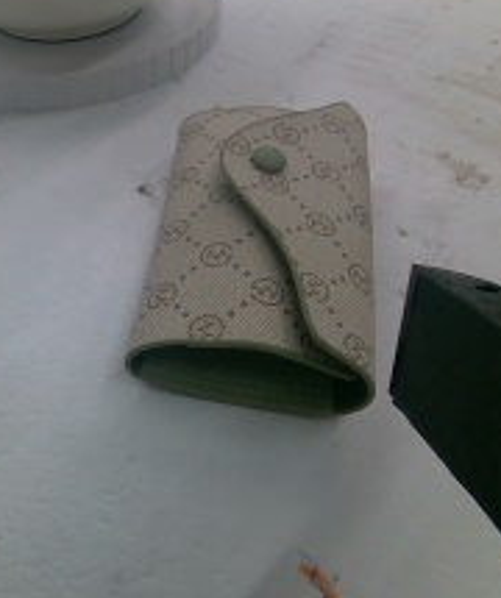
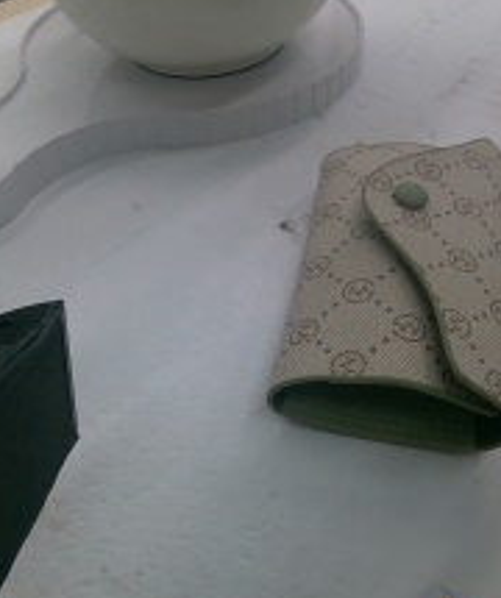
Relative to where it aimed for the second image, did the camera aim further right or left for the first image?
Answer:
right
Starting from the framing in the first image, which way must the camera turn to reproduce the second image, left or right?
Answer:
left
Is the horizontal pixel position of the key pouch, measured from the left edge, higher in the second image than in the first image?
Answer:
yes
